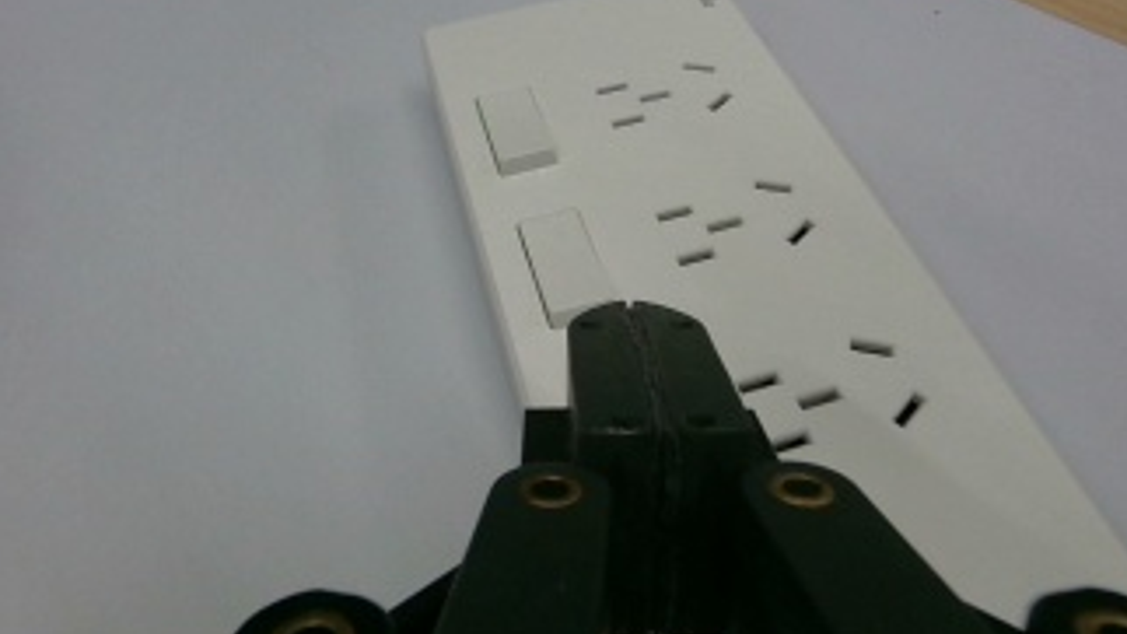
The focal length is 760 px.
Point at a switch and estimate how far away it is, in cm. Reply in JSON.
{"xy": [519, 131], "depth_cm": 18.1}
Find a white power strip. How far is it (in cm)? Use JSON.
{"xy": [663, 187], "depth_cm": 17.1}
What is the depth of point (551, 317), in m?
0.151
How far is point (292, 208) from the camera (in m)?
0.210
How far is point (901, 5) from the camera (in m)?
0.247
